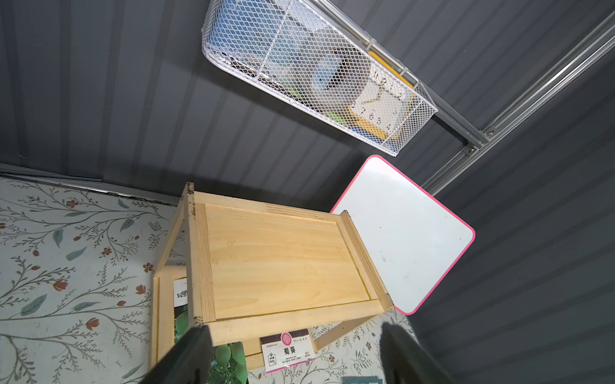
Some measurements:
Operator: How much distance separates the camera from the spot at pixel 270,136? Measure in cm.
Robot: 55.3 cm
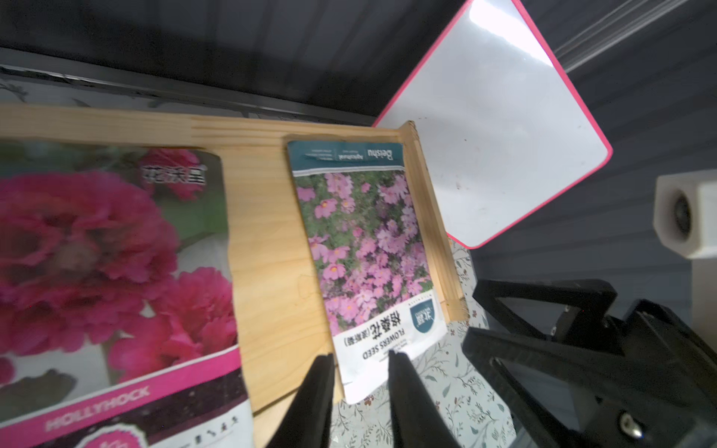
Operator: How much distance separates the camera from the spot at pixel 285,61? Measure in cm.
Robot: 37.9 cm
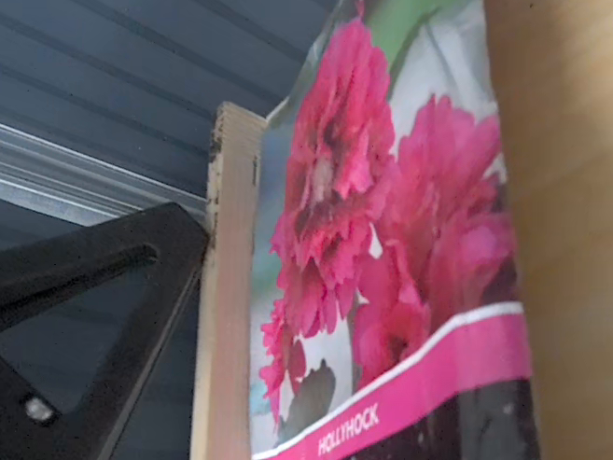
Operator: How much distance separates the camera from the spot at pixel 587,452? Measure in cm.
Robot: 10.1 cm
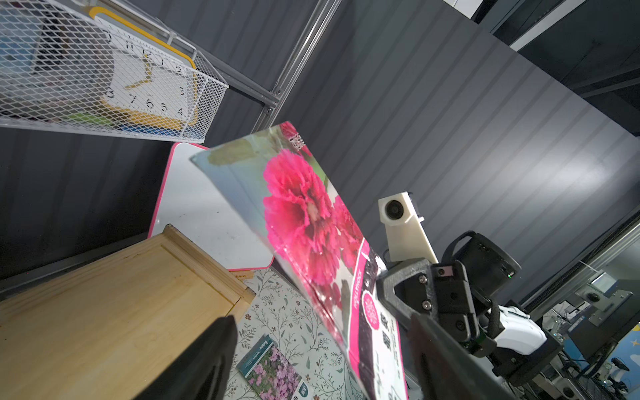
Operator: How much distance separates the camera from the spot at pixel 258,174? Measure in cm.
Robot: 9.8 cm
